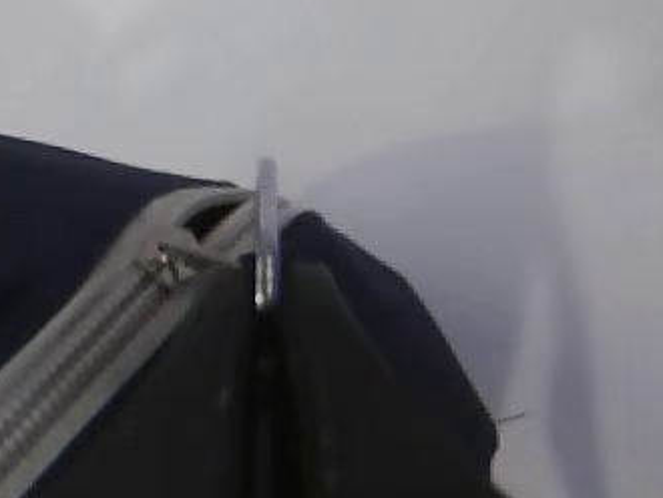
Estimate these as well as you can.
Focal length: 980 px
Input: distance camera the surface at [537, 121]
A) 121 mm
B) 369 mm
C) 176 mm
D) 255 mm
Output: B)
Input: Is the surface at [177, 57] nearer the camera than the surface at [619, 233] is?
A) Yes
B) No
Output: B)
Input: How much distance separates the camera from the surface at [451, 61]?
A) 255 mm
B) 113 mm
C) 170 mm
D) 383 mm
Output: D)
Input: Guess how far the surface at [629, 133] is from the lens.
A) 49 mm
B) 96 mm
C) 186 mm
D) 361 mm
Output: D)
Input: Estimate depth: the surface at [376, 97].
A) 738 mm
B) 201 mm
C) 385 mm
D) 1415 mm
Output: C)
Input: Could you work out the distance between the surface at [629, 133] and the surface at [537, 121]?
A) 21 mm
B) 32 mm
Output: B)
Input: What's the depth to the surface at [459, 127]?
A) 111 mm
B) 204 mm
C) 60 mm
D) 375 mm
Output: D)
